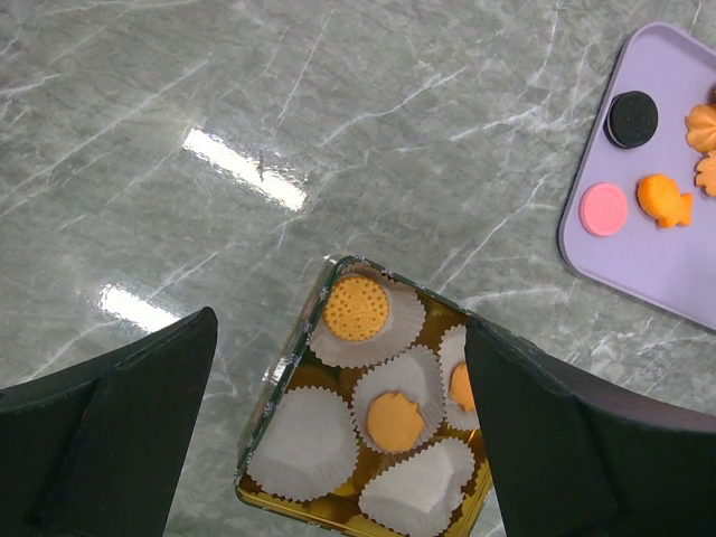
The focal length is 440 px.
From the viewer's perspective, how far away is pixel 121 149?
0.289m

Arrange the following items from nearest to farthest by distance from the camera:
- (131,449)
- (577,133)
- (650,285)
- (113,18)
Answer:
1. (131,449)
2. (113,18)
3. (577,133)
4. (650,285)

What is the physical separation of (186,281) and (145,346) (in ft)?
0.681

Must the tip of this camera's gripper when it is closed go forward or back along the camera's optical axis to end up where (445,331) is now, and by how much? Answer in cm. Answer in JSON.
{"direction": "forward", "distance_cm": 16.8}

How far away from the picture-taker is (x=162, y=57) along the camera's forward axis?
291 mm

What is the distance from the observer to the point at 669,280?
1.286 feet

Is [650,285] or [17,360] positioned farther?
[650,285]

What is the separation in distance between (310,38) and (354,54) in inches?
1.30

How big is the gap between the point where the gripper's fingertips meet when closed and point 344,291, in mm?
162

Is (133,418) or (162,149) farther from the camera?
(162,149)

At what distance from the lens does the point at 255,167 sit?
1.013 ft

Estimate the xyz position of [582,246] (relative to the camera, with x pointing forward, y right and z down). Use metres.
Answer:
(0.369, 0.191, -0.021)

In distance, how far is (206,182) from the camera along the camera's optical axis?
0.302 meters

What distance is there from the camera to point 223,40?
0.979 feet

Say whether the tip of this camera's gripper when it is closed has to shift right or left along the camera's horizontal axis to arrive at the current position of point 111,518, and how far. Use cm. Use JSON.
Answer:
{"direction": "left", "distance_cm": 4.4}

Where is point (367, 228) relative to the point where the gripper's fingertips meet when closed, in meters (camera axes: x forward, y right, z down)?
(0.181, 0.014, -0.050)

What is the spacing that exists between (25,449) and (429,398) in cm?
28.8

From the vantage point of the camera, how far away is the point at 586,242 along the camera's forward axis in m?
0.369

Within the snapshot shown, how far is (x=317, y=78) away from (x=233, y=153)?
8.1 centimetres

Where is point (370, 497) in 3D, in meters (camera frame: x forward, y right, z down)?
(0.325, 0.011, 0.169)

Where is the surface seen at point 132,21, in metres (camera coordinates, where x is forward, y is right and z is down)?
(0.285, -0.148, -0.165)

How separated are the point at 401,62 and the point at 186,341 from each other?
0.922 feet

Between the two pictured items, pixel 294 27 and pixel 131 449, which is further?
pixel 294 27

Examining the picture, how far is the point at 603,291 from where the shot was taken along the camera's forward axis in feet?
1.248

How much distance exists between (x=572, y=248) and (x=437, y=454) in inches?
7.93

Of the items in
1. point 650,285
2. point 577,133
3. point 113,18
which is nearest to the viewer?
point 113,18

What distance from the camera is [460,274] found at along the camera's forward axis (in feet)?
1.145
